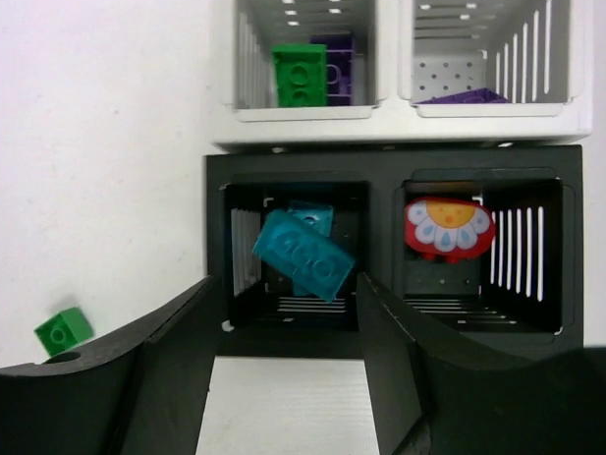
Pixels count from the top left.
Depth to pixel (x=553, y=268), please. (Unit: cm)
Answer: 19.2 cm.
how far away is pixel (x=512, y=290) from the camera in this shot
(Unit: cm)
Answer: 23.6 cm.
please estimate depth for pixel (x=258, y=243)
(Unit: cm)
Answer: 23.5 cm.
